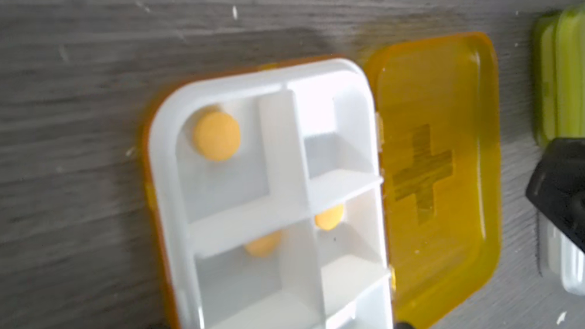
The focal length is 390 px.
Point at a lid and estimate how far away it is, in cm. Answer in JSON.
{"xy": [434, 79], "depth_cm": 14.4}
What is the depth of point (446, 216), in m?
0.156
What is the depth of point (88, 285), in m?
0.089
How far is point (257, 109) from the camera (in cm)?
9.7
